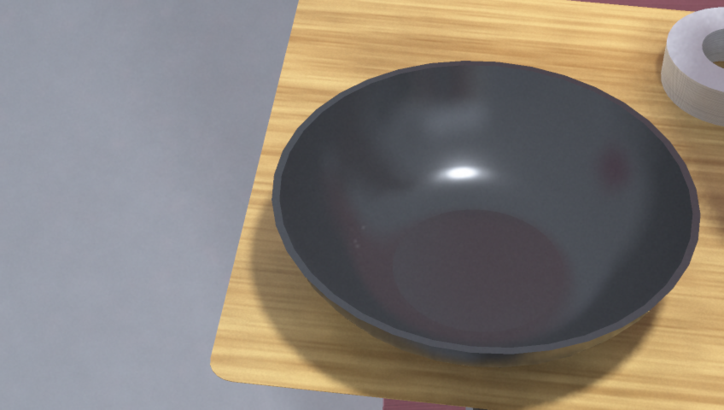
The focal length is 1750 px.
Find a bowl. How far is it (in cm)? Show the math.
Position in the image: (485, 212)
Opposite edges: (272, 194), (697, 234)
Size in the image = √((697 − 272)² + (234 − 194)²) = 427 px
Real size ≈ 16.2 cm
Distance from the camera = focal length × real size / size in the image = 1750 × 16.2 / 427 = 66.4 cm
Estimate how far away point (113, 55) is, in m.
2.166
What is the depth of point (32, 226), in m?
1.942
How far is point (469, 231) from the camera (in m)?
0.718
